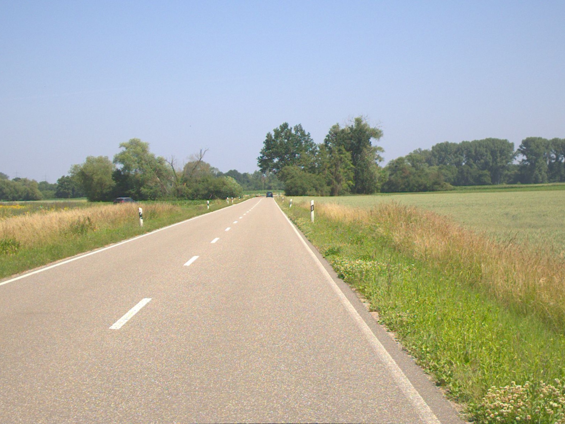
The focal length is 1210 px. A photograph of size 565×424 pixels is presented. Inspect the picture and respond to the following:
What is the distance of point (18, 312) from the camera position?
15.6 meters

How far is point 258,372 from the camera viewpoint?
1035 cm

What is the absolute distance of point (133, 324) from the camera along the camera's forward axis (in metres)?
14.2

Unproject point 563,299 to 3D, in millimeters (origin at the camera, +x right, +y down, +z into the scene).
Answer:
(3279, 1015, 14151)

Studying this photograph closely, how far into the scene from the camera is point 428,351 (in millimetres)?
11535

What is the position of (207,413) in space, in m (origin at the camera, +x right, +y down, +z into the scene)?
(-0.52, 1.39, 8.41)

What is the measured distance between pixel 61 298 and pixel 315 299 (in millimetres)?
3715

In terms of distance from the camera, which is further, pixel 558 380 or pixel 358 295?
pixel 358 295

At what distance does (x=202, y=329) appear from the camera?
13706 millimetres

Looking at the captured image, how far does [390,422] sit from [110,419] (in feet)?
6.24

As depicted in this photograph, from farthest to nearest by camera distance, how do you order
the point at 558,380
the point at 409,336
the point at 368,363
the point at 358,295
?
1. the point at 358,295
2. the point at 409,336
3. the point at 368,363
4. the point at 558,380

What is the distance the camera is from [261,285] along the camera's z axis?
1993 centimetres

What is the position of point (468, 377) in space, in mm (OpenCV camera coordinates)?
(1504, 1331, 9818)

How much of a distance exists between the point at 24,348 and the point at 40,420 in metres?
4.11

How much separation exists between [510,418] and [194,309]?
8832 millimetres

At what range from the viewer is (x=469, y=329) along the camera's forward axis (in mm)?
11649

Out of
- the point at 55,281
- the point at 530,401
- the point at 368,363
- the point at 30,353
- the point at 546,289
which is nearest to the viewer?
the point at 530,401

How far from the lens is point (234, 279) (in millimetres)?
21256

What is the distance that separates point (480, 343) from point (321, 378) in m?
2.12

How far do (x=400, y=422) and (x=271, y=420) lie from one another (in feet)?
2.81

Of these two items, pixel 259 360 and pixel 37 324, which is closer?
pixel 259 360

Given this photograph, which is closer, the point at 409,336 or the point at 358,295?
the point at 409,336

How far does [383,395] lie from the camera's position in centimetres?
920
